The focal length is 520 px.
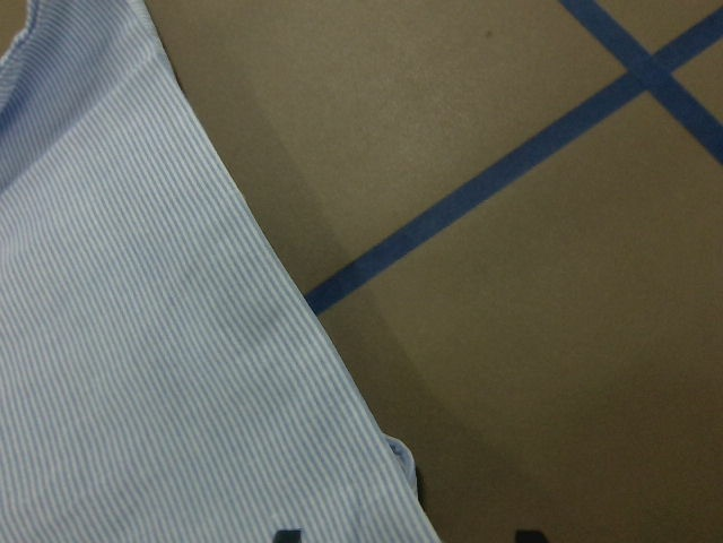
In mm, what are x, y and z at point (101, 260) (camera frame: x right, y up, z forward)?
(-109, 4, 218)

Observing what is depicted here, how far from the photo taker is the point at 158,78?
226 millimetres

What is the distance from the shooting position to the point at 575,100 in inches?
7.72

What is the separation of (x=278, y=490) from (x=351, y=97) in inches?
6.08

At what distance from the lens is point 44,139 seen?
24.1cm

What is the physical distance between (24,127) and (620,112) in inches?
10.19

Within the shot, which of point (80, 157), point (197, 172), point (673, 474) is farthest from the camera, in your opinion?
point (80, 157)

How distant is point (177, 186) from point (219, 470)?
111 millimetres

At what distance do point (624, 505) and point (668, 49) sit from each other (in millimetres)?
161

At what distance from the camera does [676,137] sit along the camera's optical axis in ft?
0.61

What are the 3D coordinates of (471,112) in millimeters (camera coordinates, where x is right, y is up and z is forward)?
(43, 62, 205)

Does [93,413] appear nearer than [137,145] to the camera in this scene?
Yes

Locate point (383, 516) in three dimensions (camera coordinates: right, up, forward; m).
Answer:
(0.007, -0.080, 0.170)

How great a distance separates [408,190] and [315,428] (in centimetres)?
9.5

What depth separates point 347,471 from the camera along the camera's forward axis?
17.6cm

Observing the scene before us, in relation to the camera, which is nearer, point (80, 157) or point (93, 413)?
point (93, 413)

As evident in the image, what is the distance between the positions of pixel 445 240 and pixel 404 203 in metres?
0.02

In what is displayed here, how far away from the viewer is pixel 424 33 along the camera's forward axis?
0.714ft

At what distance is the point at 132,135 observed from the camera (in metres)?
0.23

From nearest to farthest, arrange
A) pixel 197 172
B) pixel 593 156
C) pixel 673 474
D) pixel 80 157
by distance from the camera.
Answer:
pixel 673 474, pixel 593 156, pixel 197 172, pixel 80 157

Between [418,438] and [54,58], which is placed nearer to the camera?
[418,438]

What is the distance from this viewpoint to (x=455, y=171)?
20.0 centimetres

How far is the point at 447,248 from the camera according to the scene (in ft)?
0.64
